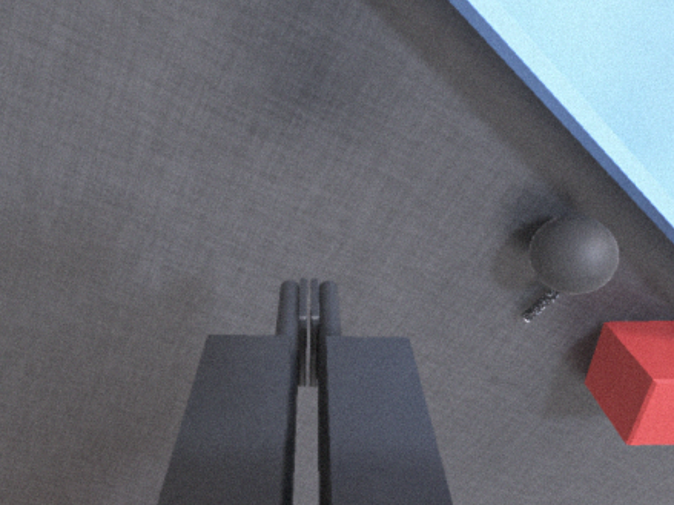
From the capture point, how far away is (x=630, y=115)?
187 millimetres

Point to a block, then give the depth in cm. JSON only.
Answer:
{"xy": [664, 382], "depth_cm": 20.8}

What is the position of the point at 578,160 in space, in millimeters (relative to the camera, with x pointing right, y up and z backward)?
(96, 37, -198)

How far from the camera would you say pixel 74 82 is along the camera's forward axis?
0.171m

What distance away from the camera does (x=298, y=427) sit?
0.268 meters

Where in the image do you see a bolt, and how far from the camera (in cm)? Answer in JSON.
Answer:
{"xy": [541, 304], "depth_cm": 22.6}

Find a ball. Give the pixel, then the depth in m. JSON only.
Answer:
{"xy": [573, 254], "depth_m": 0.187}

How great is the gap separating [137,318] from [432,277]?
0.138 m

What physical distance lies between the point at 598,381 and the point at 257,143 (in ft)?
0.654

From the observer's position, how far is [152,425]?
0.861 feet

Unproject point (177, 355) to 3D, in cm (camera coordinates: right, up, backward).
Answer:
(-7.9, -5.0, -23.8)

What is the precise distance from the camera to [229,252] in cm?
21.1

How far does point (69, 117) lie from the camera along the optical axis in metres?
0.177

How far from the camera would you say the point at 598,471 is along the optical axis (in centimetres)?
29.9

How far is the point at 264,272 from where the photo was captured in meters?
0.217
